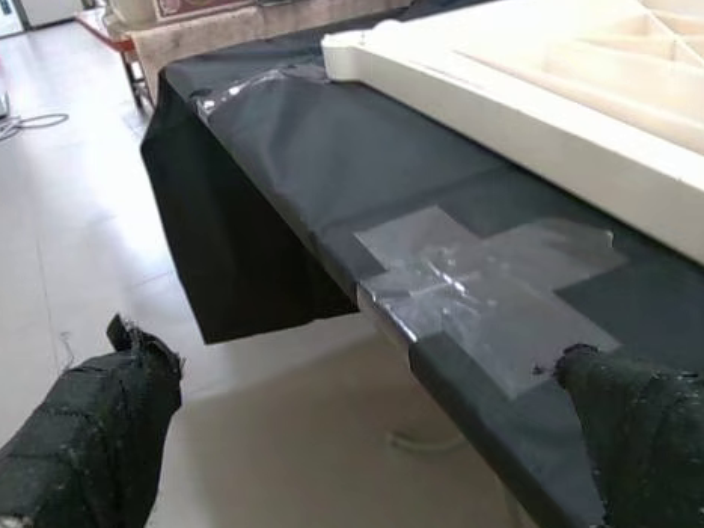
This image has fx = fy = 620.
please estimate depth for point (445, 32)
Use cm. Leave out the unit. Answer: 58.6
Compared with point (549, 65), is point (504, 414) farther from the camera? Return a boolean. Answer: false
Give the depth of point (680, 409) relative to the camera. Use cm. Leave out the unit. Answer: 7.6
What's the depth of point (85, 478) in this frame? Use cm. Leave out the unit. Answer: 6.8
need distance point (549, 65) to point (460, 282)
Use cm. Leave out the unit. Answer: 29.5
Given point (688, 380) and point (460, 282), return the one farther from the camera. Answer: point (460, 282)
